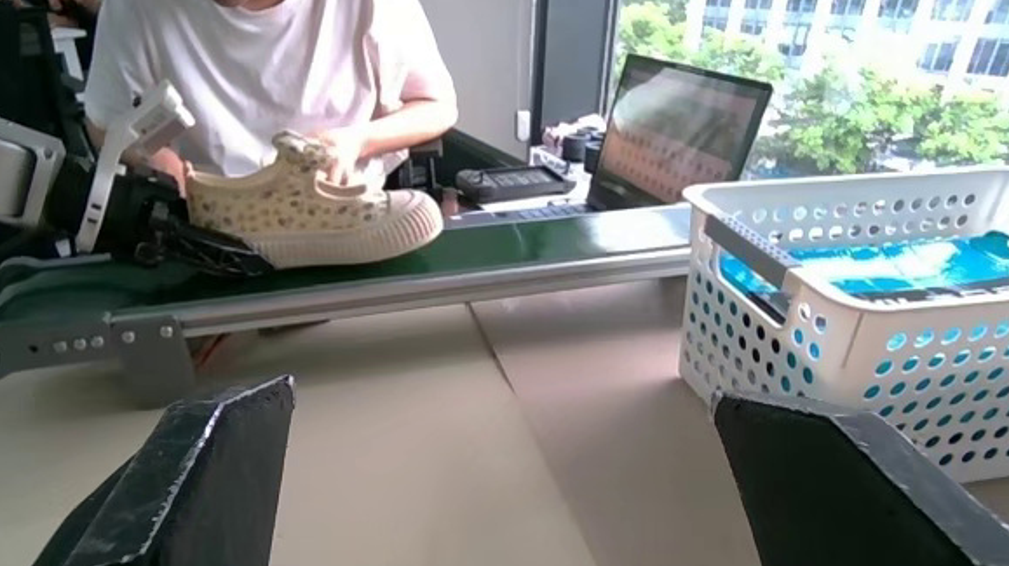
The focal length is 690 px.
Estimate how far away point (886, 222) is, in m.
0.472
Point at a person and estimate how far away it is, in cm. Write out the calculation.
Pixel: (258, 37)
Edge pixels: (89, 72), (448, 72)
Size in pixels = 448 - 89 = 359 px
Physical size ~ 48.6 cm
Depth = focal length * physical size / size in pixels = 690 * 48.6 / 359 = 93.4 cm
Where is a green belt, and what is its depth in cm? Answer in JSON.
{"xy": [431, 256], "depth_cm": 48.9}
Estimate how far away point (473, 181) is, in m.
1.004
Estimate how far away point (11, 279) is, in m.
0.453
